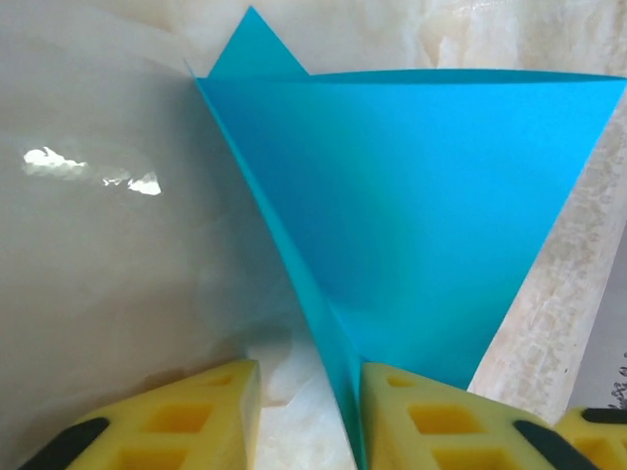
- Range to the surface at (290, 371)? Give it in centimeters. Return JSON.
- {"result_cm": 10.8}
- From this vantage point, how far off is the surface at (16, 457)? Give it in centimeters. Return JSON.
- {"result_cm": 6.4}
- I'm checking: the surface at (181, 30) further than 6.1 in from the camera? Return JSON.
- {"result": false}
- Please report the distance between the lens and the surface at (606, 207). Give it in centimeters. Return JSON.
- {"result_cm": 38.7}
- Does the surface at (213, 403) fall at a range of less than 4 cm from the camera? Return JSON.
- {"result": false}
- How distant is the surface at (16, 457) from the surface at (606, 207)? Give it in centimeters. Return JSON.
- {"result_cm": 47.3}
